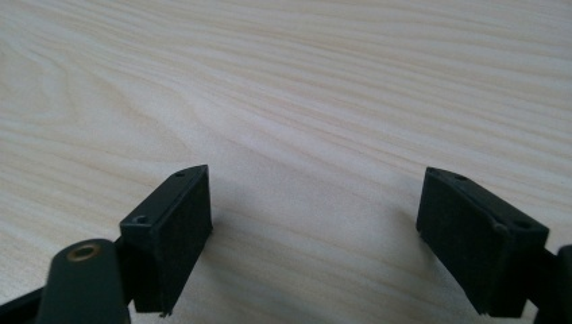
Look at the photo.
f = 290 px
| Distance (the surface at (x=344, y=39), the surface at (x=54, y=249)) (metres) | 0.154 |
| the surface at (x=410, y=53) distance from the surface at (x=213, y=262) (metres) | 0.134 |
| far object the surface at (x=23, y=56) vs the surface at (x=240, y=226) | surface at (x=23, y=56) |
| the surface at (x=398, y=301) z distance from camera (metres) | 0.091 |
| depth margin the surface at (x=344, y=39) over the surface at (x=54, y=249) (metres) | 0.054 |
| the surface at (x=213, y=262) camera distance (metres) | 0.097 |
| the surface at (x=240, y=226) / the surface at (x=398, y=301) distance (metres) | 0.056 |
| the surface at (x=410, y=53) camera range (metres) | 0.148 |
